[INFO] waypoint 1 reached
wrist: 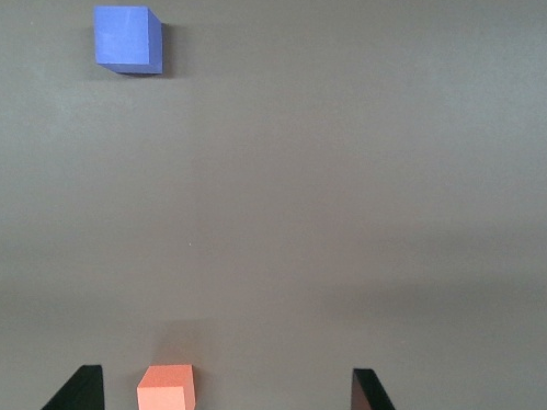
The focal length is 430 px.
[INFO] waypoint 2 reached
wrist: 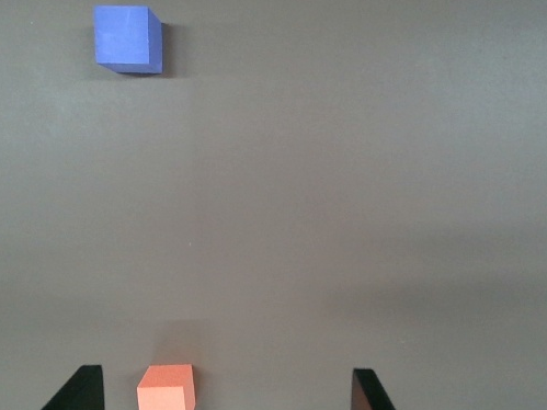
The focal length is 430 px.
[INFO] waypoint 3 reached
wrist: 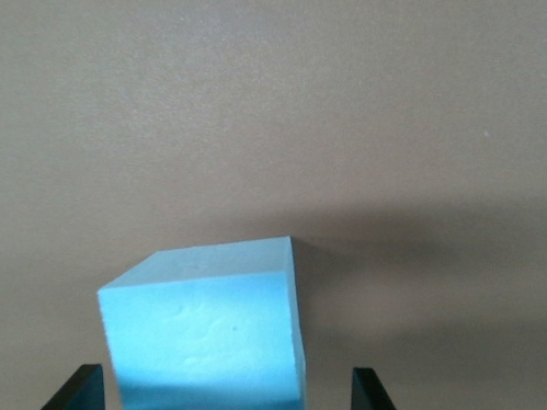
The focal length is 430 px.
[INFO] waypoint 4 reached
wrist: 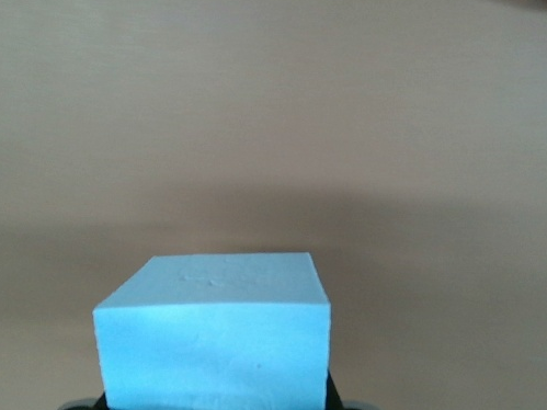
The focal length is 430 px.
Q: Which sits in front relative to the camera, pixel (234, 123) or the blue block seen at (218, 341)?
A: blue block seen at (218, 341)
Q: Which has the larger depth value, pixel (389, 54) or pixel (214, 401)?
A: pixel (389, 54)
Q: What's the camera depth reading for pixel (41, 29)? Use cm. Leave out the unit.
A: 22.4
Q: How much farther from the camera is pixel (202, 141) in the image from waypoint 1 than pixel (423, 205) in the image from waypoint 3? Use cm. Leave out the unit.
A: 35.8
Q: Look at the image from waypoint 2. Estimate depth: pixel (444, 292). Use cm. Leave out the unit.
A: 57.5
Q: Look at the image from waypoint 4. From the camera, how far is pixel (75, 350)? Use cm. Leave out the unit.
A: 26.2
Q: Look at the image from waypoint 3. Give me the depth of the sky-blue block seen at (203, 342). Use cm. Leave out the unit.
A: 12.6
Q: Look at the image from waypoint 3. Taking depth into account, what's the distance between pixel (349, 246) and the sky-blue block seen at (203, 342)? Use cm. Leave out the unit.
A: 8.5
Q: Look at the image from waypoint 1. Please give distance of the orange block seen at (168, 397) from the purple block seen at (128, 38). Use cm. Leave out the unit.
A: 43.1
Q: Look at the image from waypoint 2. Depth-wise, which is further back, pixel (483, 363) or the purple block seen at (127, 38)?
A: pixel (483, 363)
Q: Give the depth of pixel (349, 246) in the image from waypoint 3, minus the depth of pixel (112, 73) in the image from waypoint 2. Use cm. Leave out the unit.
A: -34.0
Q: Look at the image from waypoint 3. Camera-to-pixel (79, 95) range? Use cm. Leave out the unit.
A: 18.6
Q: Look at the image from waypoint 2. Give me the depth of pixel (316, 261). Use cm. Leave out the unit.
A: 56.6
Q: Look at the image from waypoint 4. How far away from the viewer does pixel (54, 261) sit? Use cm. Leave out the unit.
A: 25.0
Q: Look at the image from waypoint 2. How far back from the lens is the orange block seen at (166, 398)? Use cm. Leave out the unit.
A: 52.6
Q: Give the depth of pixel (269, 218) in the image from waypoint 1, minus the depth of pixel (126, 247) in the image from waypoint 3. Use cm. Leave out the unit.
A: 36.5
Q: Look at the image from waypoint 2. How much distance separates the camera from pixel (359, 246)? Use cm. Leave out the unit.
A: 56.4
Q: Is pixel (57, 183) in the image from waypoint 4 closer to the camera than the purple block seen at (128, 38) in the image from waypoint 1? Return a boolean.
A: true
